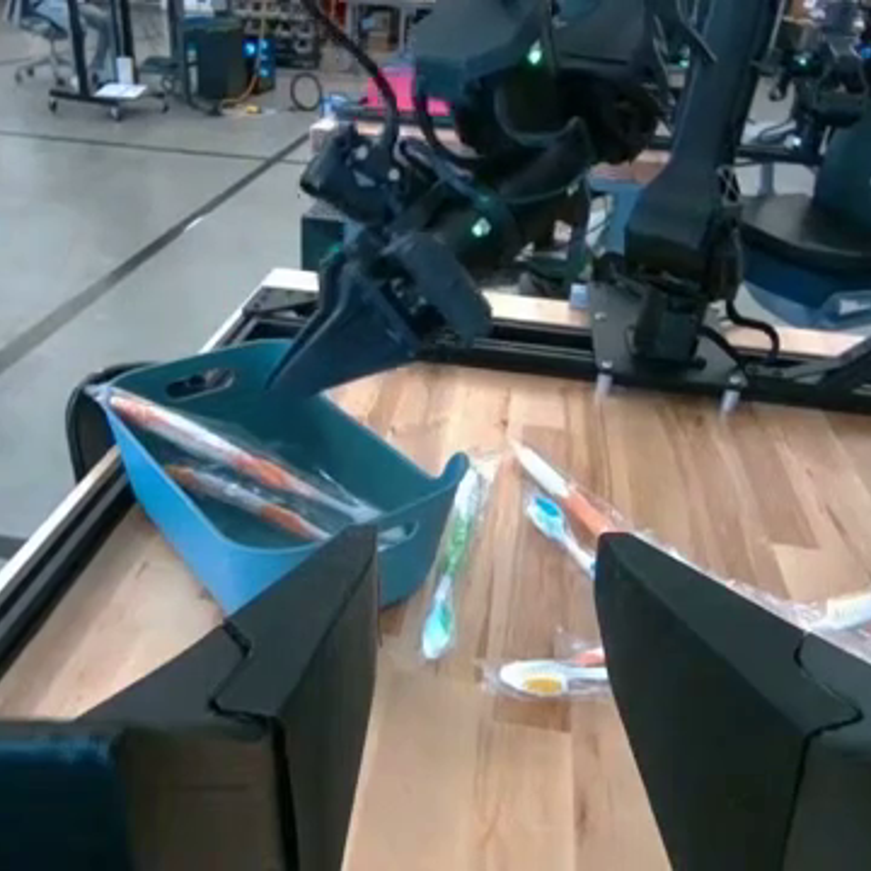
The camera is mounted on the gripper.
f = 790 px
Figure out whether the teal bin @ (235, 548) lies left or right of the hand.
left

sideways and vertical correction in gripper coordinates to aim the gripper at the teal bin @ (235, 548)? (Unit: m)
left by 0.096 m / down by 0.113 m

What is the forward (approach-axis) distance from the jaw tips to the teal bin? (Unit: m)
0.224 m

